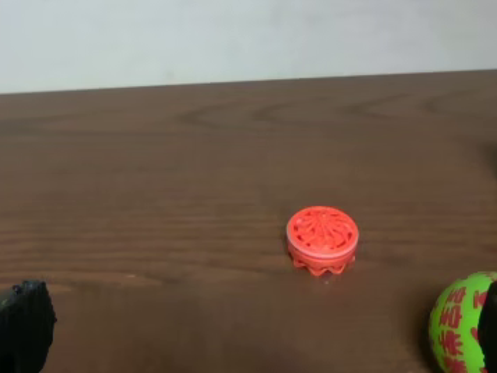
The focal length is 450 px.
Operator: For the gripper to move toward the green ball, is the correct image-space direction up or down?
Robot: Down
Operator: Compared with the green ball, which side is the orange disc on in the image, left or right?
Robot: Left
Operator: Picture-wise, does getting the green ball to the orange disc require moving it down or up?
Robot: Up
